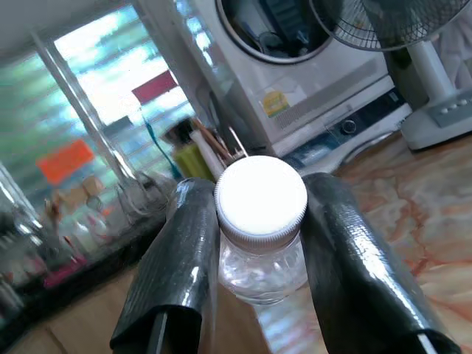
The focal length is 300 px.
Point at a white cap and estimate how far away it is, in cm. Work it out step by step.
Position in the image: (261, 198)
Edges: (261, 155), (261, 251)
Apparent span = 251 - 155 = 96 px
Real span ≈ 3.0 cm
Distance = focal length * real span / apparent span = 300 * 3.0 / 96 = 9.4 cm
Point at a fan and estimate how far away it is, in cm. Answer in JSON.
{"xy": [371, 25], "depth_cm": 64.1}
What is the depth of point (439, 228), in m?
0.406
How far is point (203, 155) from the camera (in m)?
1.114
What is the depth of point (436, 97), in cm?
75.7
